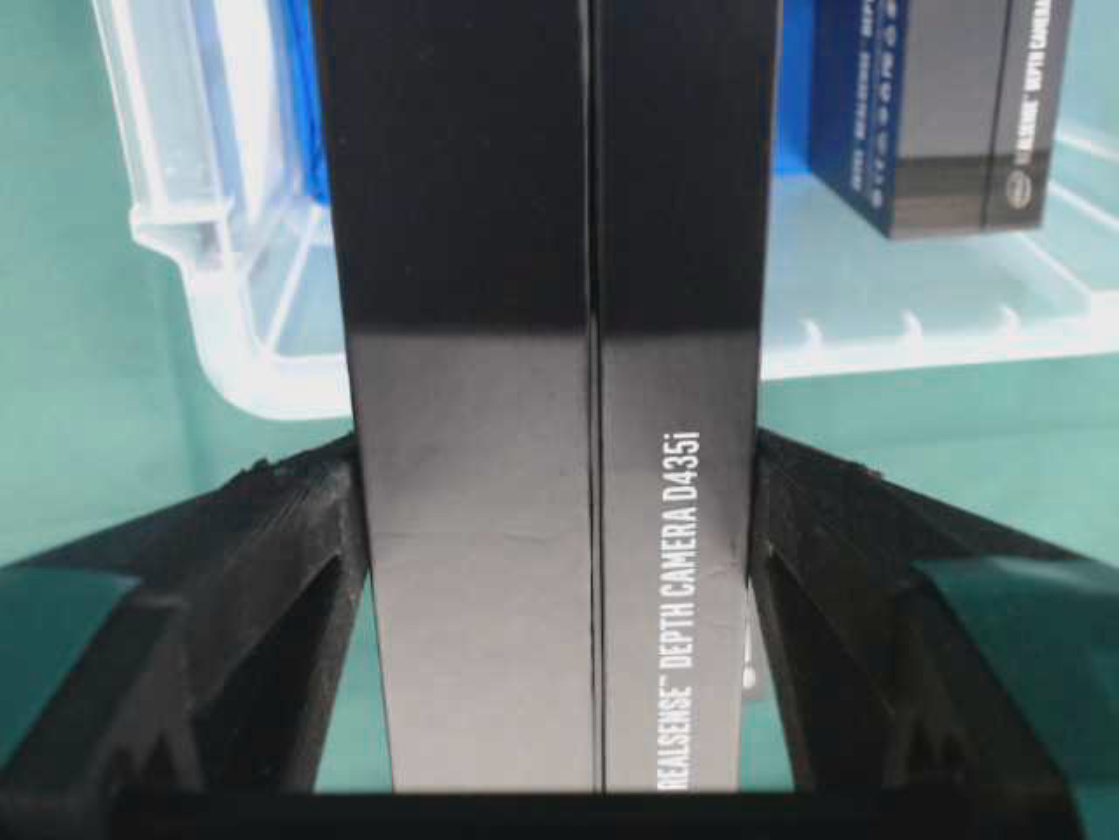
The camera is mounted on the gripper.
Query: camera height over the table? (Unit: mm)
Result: 449
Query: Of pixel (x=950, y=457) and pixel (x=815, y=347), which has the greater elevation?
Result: pixel (x=815, y=347)
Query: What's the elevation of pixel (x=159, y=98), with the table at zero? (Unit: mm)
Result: 162
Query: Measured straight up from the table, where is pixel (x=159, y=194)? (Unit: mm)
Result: 162
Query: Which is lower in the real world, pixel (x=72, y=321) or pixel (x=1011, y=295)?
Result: pixel (x=72, y=321)
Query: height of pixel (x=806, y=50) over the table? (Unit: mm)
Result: 23
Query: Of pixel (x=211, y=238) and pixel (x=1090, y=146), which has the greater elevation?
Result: pixel (x=211, y=238)
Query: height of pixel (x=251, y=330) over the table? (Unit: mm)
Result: 160
